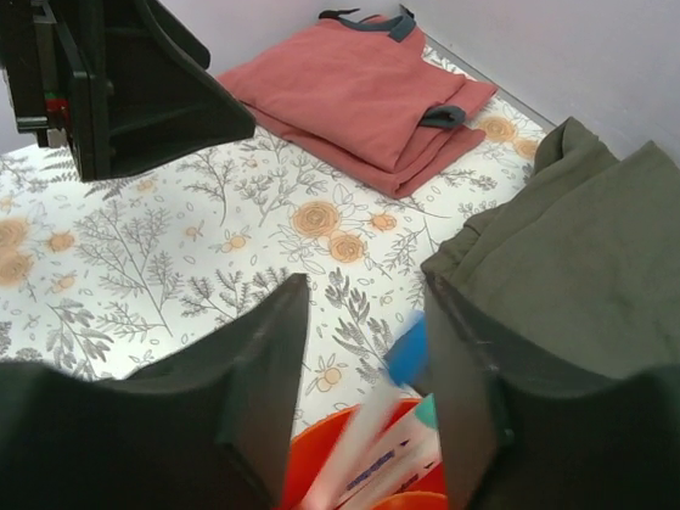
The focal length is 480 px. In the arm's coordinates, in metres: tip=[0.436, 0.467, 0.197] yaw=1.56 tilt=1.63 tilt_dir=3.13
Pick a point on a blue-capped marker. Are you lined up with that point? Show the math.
Blue-capped marker: pixel (349, 454)
Where the gripper would land if lowered vertically: (374, 462)
Gap right in the image ≈ -0.010 m
Gap up in the image ≈ -0.020 m
Image right, in the arm's axes = (cos(yaw), sin(yaw)) = (cos(1.56), sin(1.56)) = (0.011, 1.000)
Image up, in the arm's axes = (-sin(yaw), cos(yaw)) = (-1.000, 0.011)
Move = gap right * image right + gap up * image up = -0.010 * (0.011, 1.000) + (-0.020) * (-1.000, 0.011) = (0.020, -0.010) m
Target = tip + move = (0.436, 0.467) + (0.020, -0.010) = (0.456, 0.457) m
Distance to move = sqrt(0.020^2 + (-0.010)^2) = 0.022 m
Lined up (within 0.02 m)? 0.022 >= 0.02, so no
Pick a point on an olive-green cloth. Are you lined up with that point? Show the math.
Olive-green cloth: pixel (611, 263)
Where the gripper would land if lowered vertically: (374, 462)
Gap right in the image ≈ 0.161 m
Gap up in the image ≈ 0.113 m
Image right, in the arm's axes = (cos(yaw), sin(yaw)) = (cos(1.56), sin(1.56)) = (0.011, 1.000)
Image up, in the arm's axes = (-sin(yaw), cos(yaw)) = (-1.000, 0.011)
Move = gap right * image right + gap up * image up = 0.161 * (0.011, 1.000) + 0.113 * (-1.000, 0.011) = (-0.111, 0.162) m
Target = tip + move = (0.436, 0.467) + (-0.111, 0.162) = (0.325, 0.629) m
Distance to move = sqrt((-0.111)^2 + 0.162^2) = 0.196 m
Lined up (within 0.02 m)? 0.196 >= 0.02, so no
